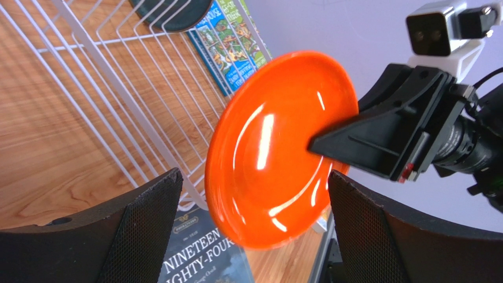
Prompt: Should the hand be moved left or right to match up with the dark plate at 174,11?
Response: left

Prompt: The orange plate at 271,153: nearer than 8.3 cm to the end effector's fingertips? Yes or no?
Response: yes

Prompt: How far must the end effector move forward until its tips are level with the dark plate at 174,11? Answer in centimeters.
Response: ~31.4 cm

